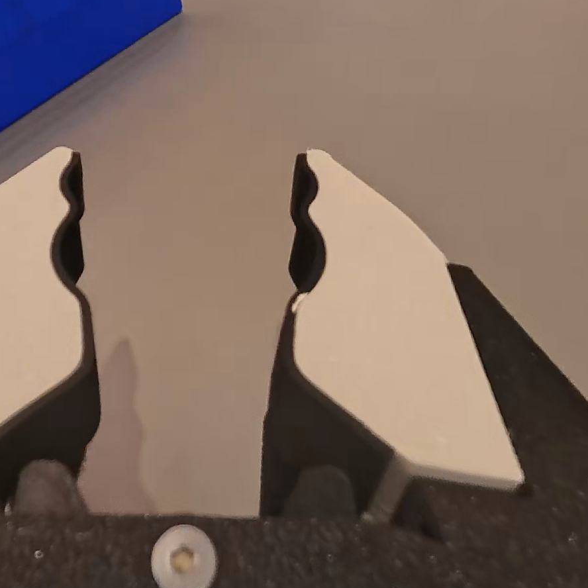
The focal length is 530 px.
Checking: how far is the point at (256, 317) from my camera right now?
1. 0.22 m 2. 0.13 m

1.

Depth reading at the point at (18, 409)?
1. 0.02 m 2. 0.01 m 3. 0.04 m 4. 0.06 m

4.

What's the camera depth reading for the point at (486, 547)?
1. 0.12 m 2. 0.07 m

2.

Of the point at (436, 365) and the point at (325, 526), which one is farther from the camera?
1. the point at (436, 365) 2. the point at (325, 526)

1.

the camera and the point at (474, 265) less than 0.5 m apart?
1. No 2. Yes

2.

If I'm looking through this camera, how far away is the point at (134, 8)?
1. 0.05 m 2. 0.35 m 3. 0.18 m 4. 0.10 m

2.

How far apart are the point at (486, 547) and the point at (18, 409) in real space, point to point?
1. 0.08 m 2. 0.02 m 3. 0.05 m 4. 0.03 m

3.

